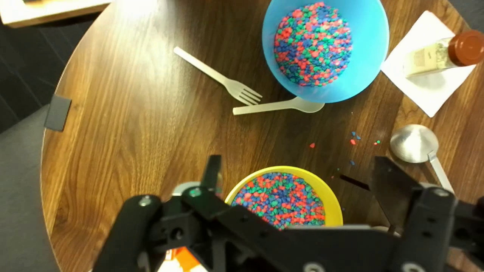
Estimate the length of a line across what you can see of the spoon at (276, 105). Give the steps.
Actual size: about 13.3 cm
Edges: (240, 106), (324, 104)
Apparent size = sqrt((324 - 240)^2 + (106 - 104)^2) = 84 px
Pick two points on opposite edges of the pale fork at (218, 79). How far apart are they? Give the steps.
Actual size: about 12.7 cm
Edges: (185, 60), (257, 101)
Apparent size = sqrt((257 - 185)^2 + (101 - 60)^2) = 83 px
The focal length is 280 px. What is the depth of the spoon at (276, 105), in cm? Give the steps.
Depth = focal length * actual size / apparent size = 280 * 13.3 / 84 = 44.3 cm
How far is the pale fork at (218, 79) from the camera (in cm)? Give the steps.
Depth = focal length * actual size / apparent size = 280 * 12.7 / 83 = 42.8 cm
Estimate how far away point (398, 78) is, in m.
0.452
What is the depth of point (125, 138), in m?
0.424
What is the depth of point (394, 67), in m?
0.450
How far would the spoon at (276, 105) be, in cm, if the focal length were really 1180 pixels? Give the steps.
Depth = focal length * actual size / apparent size = 1180 * 13.3 / 84 = 186.8 cm
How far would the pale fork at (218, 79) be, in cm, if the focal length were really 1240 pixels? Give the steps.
Depth = focal length * actual size / apparent size = 1240 * 12.7 / 83 = 189.7 cm
